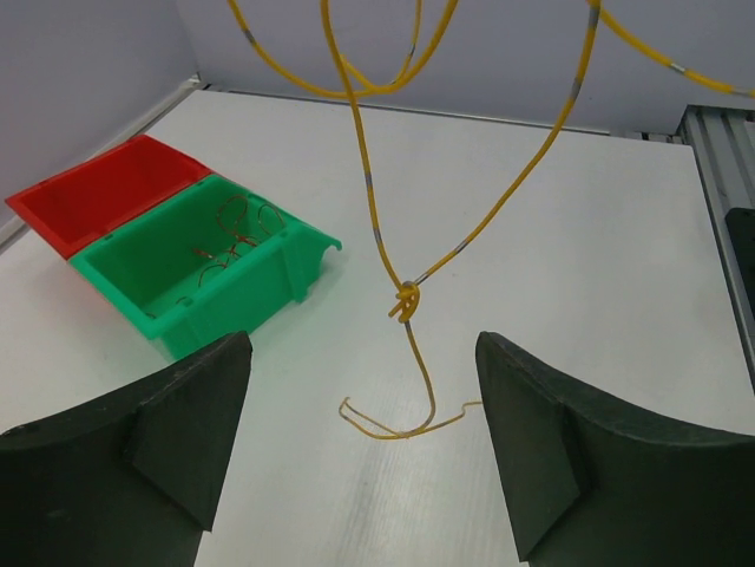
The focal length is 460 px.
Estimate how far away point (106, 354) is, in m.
0.39
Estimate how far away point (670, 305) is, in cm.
40.0
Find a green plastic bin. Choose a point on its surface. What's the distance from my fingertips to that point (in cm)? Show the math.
Where the fingertips would meet: pixel (362, 340), depth ≈ 14.9 cm
Green plastic bin: pixel (148, 266), depth ≈ 39.8 cm
Forward = object depth - fingertip depth = 39.8 - 14.9 = 24.9 cm
Right of the fingertips ≈ -19.6 cm
Down from the fingertips ≈ -3.7 cm
Total distance = √(forward² + right² + down²) = √(24.9² + (-19.6)² + (-3.7)²) = 31.9 cm
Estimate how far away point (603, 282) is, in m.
0.42
